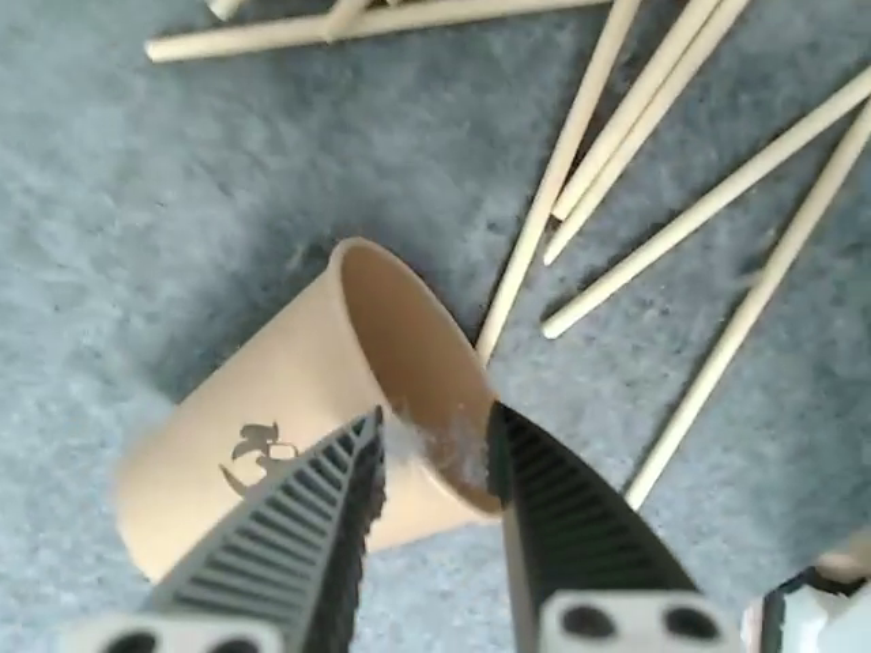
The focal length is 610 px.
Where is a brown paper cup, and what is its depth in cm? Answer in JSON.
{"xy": [319, 373], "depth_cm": 14.0}
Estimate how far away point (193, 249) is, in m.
0.177
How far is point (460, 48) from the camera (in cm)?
15.8
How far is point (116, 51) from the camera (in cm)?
15.6
